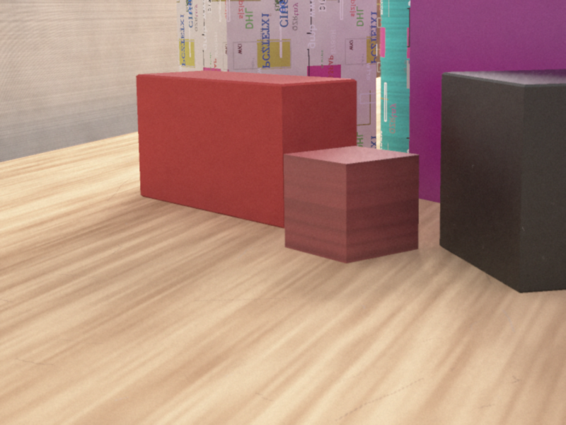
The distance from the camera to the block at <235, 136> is 479 millimetres.
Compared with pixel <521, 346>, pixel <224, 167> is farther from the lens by 190 millimetres.
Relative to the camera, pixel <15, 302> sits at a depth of 351 millimetres.
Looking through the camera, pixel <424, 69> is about 517 millimetres away.
